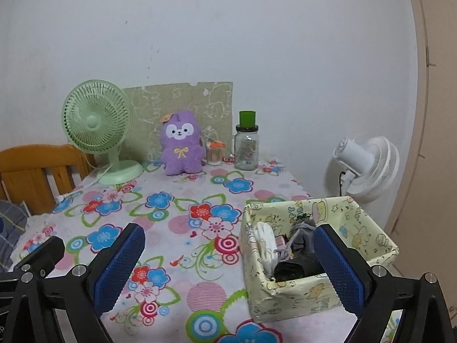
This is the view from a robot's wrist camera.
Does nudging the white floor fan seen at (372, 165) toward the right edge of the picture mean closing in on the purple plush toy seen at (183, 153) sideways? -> no
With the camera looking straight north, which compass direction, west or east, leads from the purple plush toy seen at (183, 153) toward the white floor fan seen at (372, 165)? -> east
